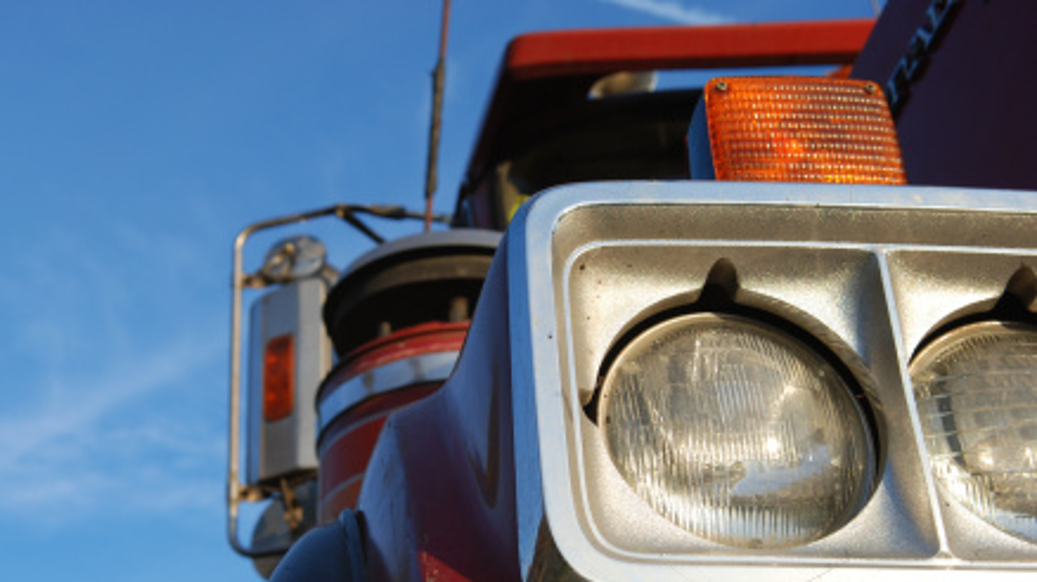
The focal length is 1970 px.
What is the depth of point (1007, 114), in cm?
141.7
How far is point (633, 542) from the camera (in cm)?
95.7
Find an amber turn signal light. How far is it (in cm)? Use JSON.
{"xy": [796, 131], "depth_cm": 110.8}
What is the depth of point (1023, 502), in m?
0.994
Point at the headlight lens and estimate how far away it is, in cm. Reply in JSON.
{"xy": [737, 431], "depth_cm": 97.9}
